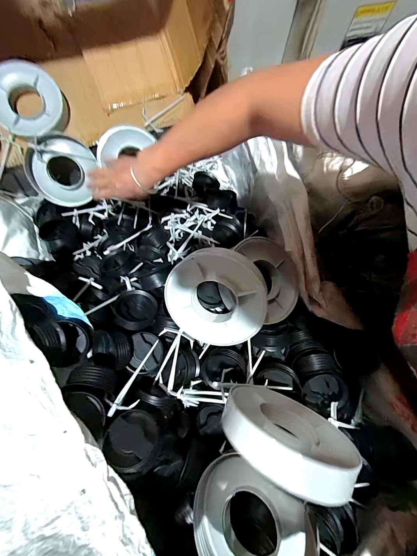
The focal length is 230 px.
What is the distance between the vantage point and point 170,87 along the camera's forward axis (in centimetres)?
61.2

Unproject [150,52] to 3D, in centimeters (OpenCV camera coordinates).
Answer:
(-14.6, -56.4, 57.3)

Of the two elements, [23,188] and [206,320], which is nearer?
[206,320]

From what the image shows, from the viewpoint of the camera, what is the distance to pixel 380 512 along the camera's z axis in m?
0.349

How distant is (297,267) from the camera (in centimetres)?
43.2

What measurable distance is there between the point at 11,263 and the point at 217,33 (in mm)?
566

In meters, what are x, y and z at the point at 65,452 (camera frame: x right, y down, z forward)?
(-0.169, 0.206, 0.271)

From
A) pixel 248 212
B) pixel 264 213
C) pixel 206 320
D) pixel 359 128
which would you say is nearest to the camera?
pixel 359 128

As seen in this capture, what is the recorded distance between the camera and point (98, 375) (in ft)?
1.159

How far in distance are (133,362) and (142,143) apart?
0.517 m

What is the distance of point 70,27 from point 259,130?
0.642 m

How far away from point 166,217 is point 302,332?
16.39 inches

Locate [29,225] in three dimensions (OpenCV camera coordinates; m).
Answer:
(-0.454, -0.133, 0.582)

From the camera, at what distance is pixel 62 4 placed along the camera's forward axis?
1.773 feet

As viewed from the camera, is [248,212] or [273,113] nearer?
[273,113]

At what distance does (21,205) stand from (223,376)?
641mm

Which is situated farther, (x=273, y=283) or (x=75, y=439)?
(x=273, y=283)

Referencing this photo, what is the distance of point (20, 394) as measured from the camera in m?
0.280

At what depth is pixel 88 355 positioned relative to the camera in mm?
385

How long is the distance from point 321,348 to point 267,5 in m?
0.845

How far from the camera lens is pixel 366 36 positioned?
559mm

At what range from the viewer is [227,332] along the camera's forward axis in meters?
0.364

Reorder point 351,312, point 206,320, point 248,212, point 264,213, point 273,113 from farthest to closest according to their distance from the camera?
point 248,212 > point 264,213 > point 351,312 > point 206,320 > point 273,113
